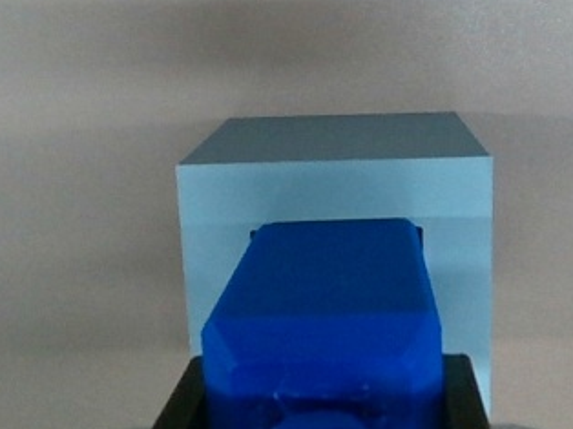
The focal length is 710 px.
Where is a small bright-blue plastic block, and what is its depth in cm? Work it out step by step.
Pixel: (322, 334)
Edges: (206, 389), (443, 376)
Apparent span = sqrt((443 - 206)^2 + (389 - 376)^2) = 237 px
Real span: about 4.4 cm
Depth = focal length * real span / apparent span = 710 * 4.4 / 237 = 13.2 cm
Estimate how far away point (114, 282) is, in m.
0.286
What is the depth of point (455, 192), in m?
0.201
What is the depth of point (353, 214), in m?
0.202
